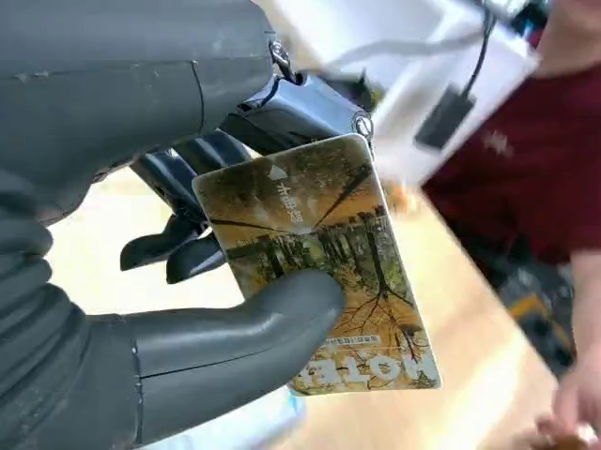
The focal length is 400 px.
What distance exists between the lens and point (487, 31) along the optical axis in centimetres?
39.5

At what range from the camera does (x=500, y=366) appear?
467 millimetres

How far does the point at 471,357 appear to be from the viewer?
0.45 metres

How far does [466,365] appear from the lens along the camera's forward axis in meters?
0.43

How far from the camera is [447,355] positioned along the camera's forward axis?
0.42 m

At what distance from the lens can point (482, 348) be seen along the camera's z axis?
468 millimetres

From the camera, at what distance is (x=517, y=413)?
42.6cm

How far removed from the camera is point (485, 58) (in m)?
0.43

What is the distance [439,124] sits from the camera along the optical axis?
42.8 centimetres
